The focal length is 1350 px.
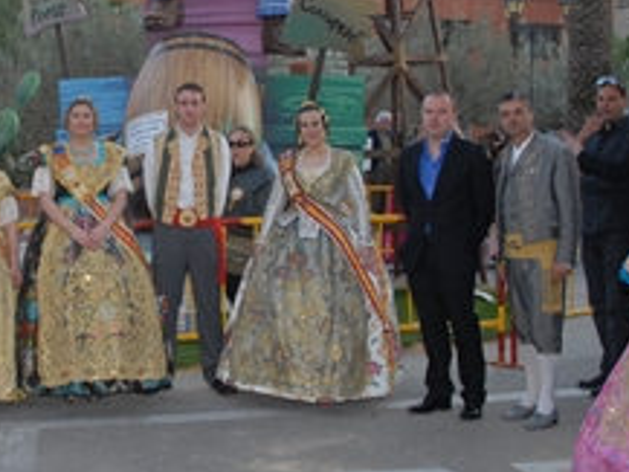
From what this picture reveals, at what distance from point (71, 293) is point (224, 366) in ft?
3.51

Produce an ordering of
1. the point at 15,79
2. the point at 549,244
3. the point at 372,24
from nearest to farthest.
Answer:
the point at 549,244 → the point at 372,24 → the point at 15,79

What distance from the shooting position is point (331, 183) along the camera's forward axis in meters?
8.10

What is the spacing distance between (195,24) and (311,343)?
16.9ft

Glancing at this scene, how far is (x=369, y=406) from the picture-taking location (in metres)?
8.17

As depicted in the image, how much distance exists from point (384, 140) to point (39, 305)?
395 inches

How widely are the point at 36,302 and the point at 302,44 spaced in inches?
279

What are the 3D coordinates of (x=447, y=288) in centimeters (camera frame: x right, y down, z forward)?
(74, 29, 788)

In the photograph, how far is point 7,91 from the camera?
24839 millimetres

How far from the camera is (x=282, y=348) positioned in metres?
8.07

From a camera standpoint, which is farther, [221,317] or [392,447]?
[221,317]

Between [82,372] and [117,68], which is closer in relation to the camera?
[82,372]

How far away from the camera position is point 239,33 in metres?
12.4

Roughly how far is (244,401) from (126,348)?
31.8 inches

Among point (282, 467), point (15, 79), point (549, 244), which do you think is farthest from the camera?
point (15, 79)

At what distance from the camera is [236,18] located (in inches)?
487

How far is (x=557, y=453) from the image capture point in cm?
702

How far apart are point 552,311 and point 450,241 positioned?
67 cm

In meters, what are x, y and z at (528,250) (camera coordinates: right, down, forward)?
(1.18, 0.08, 7.78)

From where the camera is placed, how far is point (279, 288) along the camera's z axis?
8138mm

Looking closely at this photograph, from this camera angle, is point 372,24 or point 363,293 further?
point 372,24

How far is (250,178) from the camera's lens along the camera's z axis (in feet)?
33.9

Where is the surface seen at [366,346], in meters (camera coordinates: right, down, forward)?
(0.29, 0.64, 8.08)
